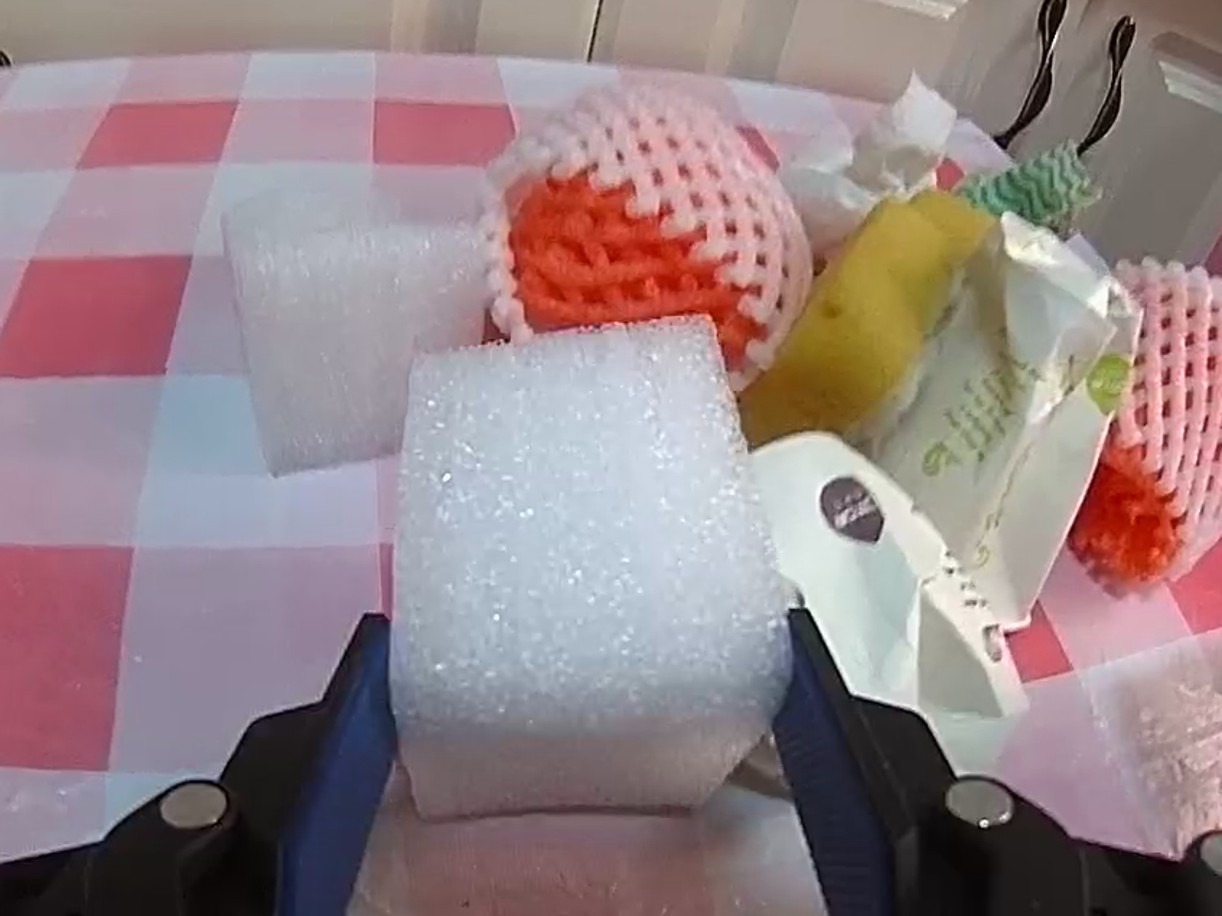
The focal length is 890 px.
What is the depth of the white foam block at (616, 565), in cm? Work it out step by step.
Real size ≈ 5.2 cm
Endpoints: (394, 575), (774, 559)
Size in pixels = √((774 − 394)² + (575 − 559)²) = 380 px
Distance from the camera = focal length × real size ÷ size in pixels = 890 × 5.2 ÷ 380 = 12.2 cm
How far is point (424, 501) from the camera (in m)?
0.121
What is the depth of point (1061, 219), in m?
0.243
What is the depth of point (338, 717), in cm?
9.1
